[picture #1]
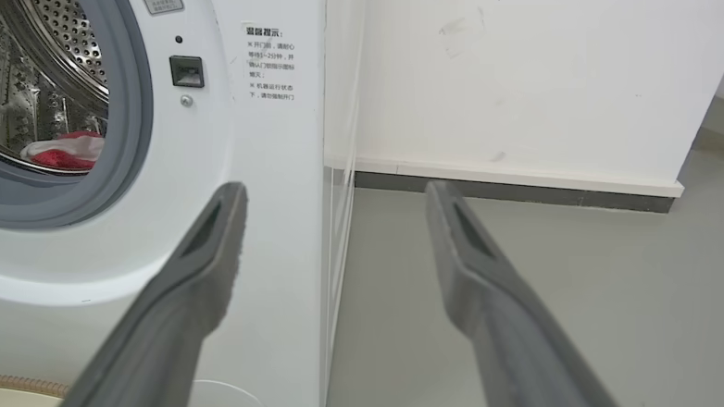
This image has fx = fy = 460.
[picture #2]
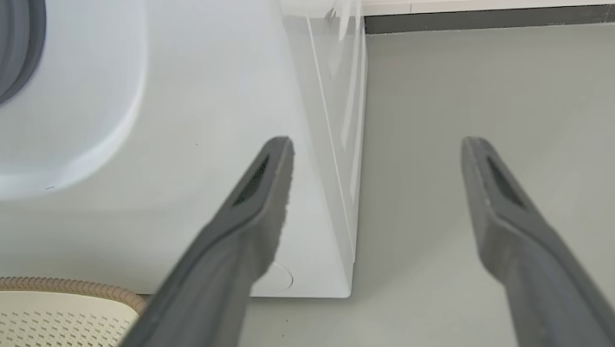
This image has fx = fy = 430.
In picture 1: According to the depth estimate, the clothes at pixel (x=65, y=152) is 0.52 meters from the camera.
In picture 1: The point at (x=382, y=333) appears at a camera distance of 0.73 meters.
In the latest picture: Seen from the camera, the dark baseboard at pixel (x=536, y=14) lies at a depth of 0.77 meters.
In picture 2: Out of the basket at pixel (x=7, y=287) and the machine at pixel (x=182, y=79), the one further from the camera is the basket.
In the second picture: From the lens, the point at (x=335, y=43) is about 0.42 meters away.
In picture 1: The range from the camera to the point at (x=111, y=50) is 0.29 meters.
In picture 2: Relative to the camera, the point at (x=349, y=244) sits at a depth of 0.49 meters.
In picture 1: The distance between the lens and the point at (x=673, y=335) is 0.74 meters.
